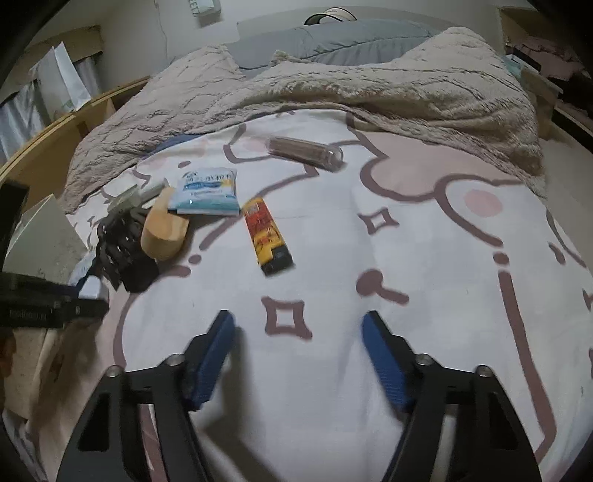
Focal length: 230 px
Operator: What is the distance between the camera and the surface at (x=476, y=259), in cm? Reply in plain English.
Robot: From where the picture was taken, the surface at (x=476, y=259) is about 11.8cm away.
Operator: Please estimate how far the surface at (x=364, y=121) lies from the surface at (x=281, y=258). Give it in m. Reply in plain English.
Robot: The surface at (x=364, y=121) and the surface at (x=281, y=258) are 0.248m apart.
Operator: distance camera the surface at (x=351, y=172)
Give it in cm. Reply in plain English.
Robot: The distance from the camera to the surface at (x=351, y=172) is 21.3cm.
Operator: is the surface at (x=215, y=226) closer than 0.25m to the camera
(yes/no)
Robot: yes
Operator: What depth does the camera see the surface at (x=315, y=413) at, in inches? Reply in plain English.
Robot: Measured from the camera, the surface at (x=315, y=413) is 3.4in away.
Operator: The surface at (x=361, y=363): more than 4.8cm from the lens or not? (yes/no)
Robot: yes
